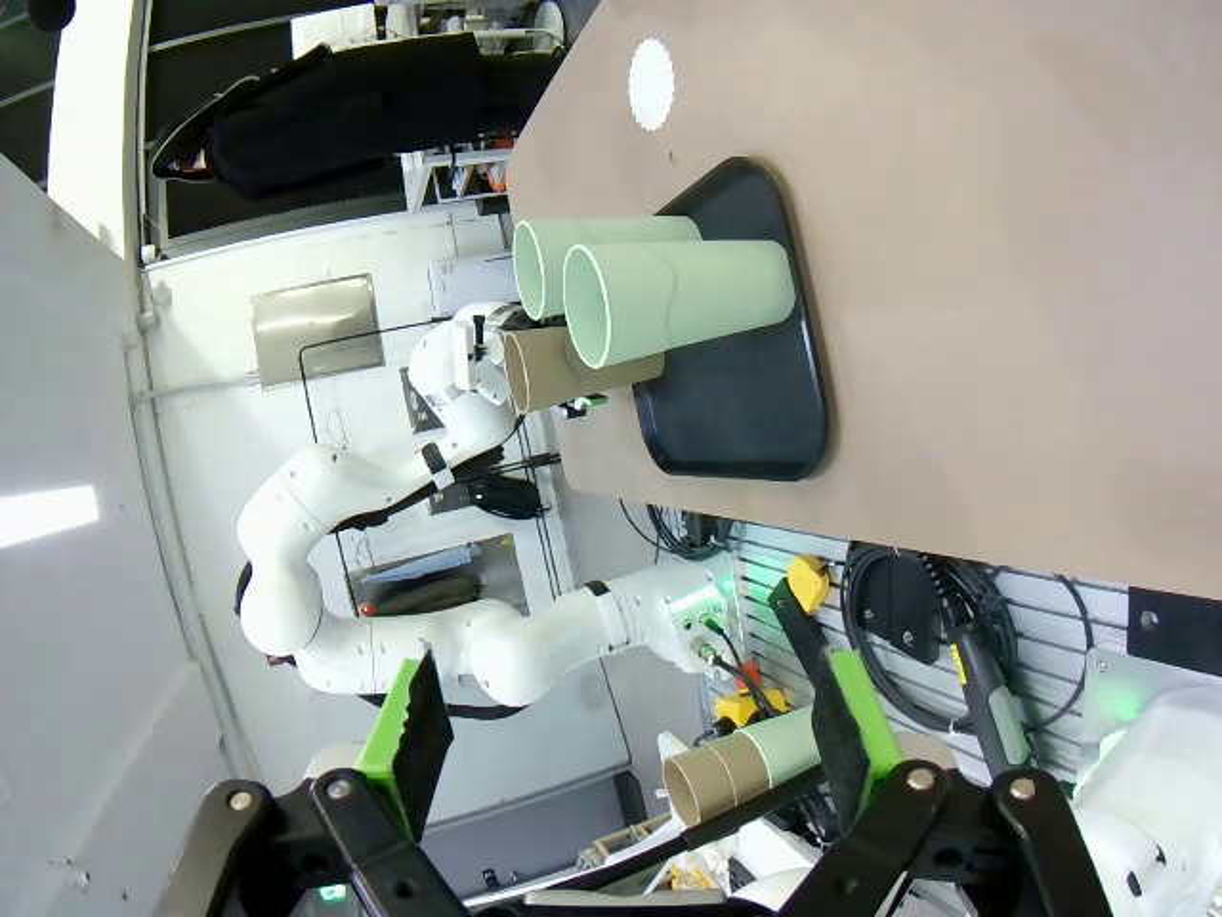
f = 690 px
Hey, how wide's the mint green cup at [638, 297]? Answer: Around 2.8 in, I'd say.
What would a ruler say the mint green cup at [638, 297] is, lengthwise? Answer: 6.8 in or so.
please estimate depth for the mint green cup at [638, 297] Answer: Around 17.2 in.
